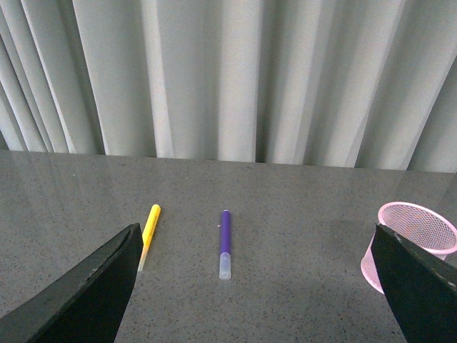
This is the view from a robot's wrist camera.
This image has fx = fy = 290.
end effector lateral offset to the cup at pixel (414, 223): 24.7 cm to the right
required gripper move to reach the purple pen at pixel (225, 241): 1.3 cm to the left, then 23.6 cm down, then 25.0 cm forward
the cup at pixel (414, 223) depth: 38.9 cm
